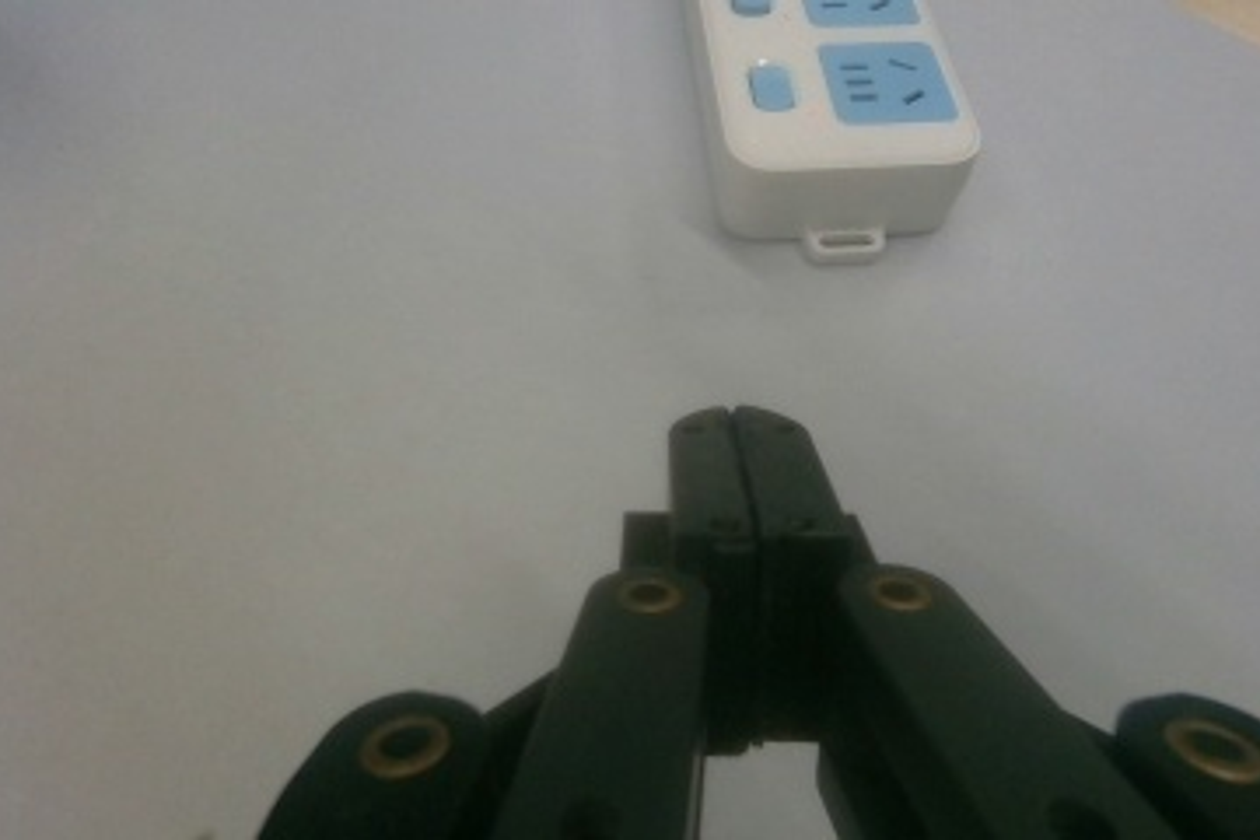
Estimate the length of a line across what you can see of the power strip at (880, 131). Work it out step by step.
True size ≈ 7.4 cm
Edge pixels: (708, 131), (978, 131)
Size in the image = 978 − 708 = 270 px
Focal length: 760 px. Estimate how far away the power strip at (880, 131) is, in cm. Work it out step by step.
Depth = focal length × true size ÷ size in the image = 760 × 7.4 ÷ 270 = 20.8 cm
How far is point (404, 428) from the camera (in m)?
0.189
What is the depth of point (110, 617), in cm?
16.5
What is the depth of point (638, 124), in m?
0.246
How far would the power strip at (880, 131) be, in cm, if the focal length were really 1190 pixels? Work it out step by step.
Depth = focal length × true size ÷ size in the image = 1190 × 7.4 ÷ 270 = 32.6 cm
